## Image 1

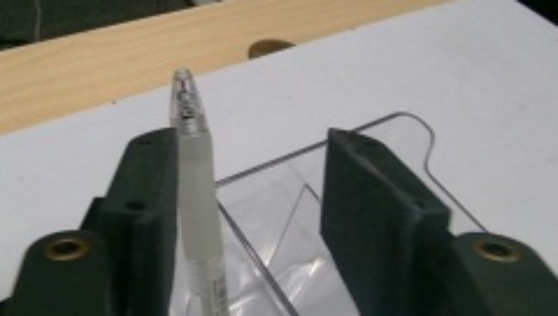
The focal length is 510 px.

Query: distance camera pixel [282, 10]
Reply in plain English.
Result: It's about 45.2 cm away.
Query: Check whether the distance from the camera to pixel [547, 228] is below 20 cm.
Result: No
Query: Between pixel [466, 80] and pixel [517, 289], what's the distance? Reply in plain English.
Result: Best guess: 35.5 cm.
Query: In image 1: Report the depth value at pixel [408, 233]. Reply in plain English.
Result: Maybe 8.2 cm.
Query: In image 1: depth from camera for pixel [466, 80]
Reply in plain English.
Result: I'd estimate 39.8 cm.
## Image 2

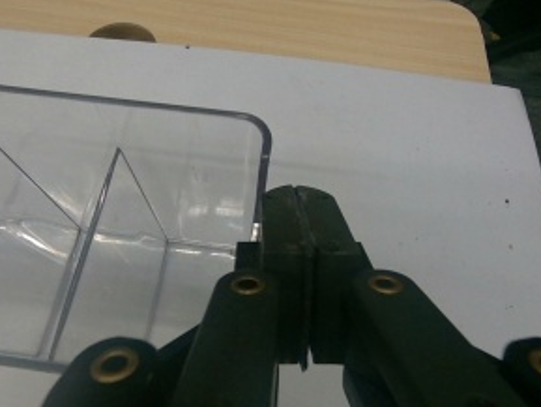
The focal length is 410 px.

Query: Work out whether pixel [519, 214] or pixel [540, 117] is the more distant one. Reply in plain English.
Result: I'd go with pixel [540, 117].
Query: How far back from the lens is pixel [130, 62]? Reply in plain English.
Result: Depth: 23.3 cm.
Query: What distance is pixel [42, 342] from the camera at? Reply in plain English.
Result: Pixel [42, 342] sits about 16.7 cm away.
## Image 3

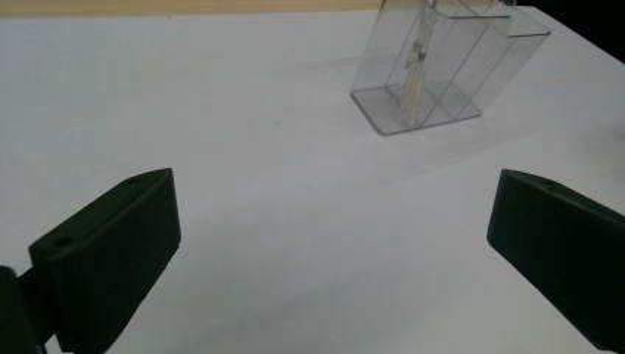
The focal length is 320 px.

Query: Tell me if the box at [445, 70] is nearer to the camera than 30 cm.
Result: Yes
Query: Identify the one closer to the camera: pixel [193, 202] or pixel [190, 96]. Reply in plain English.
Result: Pixel [193, 202], by the look of it.
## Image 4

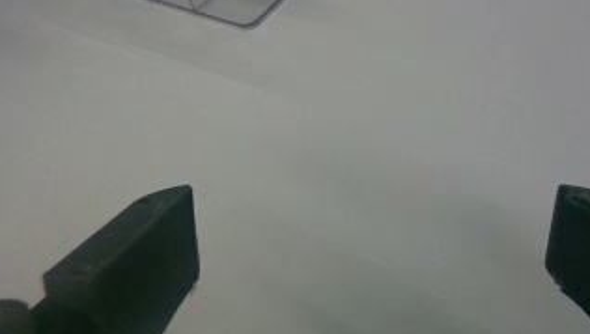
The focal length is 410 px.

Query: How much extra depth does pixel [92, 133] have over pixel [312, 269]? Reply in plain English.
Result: 6.5 cm.
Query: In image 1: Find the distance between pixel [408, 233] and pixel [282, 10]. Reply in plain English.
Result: I'd say 39.7 cm.
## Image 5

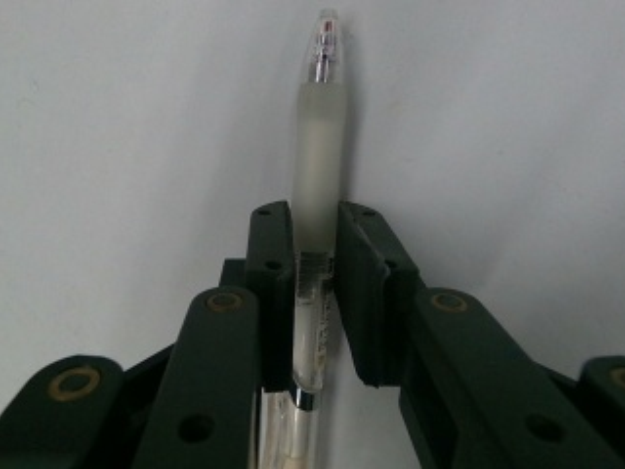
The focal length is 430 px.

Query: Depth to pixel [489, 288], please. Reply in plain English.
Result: Pixel [489, 288] sits about 10.0 cm away.
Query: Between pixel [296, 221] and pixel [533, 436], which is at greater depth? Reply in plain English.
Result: The farther one is pixel [296, 221].
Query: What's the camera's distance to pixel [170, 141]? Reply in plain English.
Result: 12.0 cm.
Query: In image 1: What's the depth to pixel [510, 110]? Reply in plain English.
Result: I'd say 38.5 cm.
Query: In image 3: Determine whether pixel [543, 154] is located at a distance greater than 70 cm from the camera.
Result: No
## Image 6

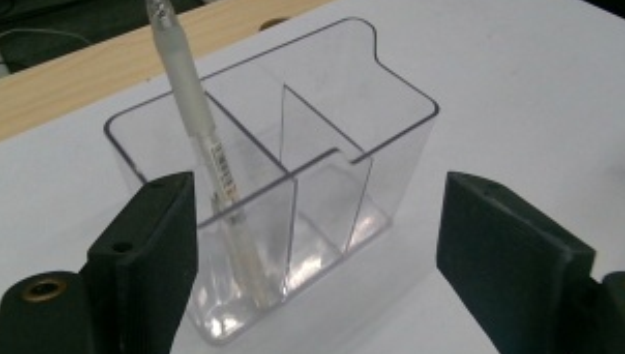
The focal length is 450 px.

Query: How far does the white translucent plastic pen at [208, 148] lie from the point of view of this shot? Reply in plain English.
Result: That's 17.0 cm.
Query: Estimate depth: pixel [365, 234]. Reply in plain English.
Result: 24.4 cm.
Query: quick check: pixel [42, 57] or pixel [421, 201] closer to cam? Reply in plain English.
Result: That would be pixel [421, 201].
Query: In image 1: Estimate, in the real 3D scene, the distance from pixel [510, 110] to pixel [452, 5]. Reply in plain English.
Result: That's roughly 13.3 cm.
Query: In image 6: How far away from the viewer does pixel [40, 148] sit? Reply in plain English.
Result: I'd estimate 28.5 cm.
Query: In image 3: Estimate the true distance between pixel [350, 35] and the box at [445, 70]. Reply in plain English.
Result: 16.4 cm or so.
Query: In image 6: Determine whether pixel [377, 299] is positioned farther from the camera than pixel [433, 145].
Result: No
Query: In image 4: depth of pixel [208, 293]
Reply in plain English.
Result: That's 14.6 cm.
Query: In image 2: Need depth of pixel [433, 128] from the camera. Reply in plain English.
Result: Depth: 22.4 cm.
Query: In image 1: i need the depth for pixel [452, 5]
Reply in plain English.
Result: Roughly 47.1 cm.
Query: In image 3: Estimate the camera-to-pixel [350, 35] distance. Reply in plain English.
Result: About 35.9 cm.
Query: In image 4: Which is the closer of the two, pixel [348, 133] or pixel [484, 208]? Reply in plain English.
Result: Going with pixel [484, 208].
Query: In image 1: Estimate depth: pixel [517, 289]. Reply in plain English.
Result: It's about 6.8 cm away.
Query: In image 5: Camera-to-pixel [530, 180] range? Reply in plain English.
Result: Roughly 9.3 cm from the viewpoint.
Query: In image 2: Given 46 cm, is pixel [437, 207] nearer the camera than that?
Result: Yes
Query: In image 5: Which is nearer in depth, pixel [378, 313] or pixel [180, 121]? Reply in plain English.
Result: That's pixel [378, 313].
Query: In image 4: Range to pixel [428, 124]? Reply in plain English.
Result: It's 17.0 cm away.
